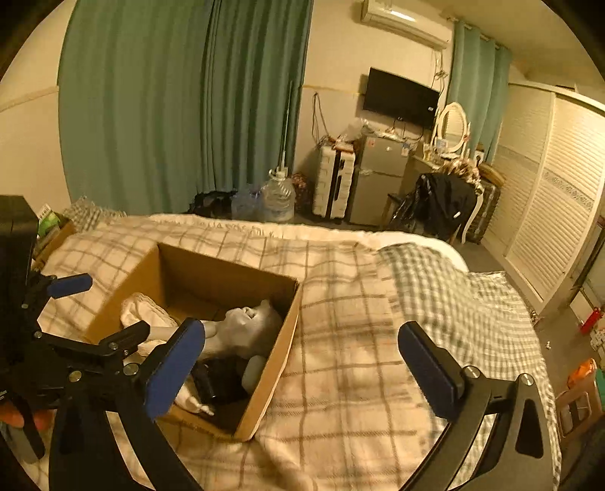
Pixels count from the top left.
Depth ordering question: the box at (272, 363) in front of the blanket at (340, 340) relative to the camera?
yes
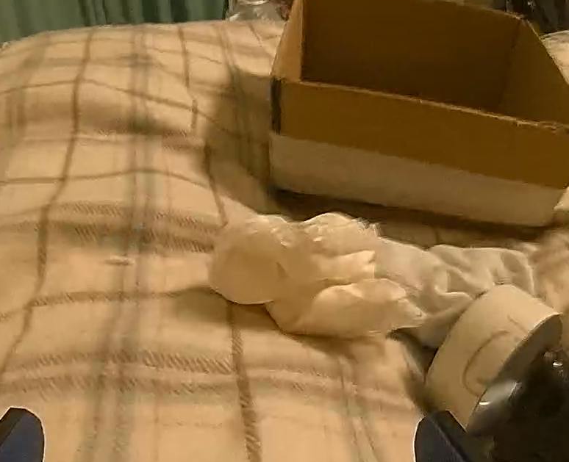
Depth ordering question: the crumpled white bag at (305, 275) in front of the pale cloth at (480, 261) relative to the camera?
yes
